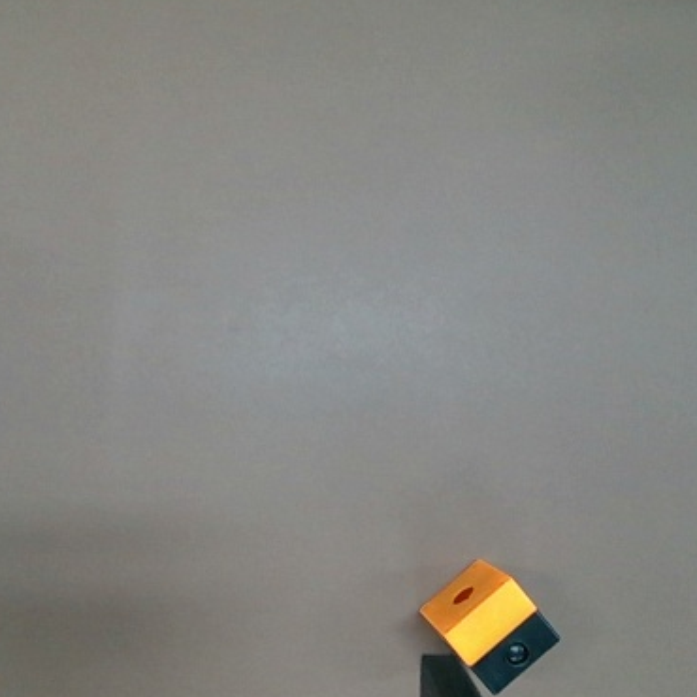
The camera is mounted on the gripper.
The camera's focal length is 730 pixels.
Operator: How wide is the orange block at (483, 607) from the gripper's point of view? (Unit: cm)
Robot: Roughly 7.2 cm.
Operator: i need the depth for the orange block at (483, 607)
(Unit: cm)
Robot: That's 57.4 cm.
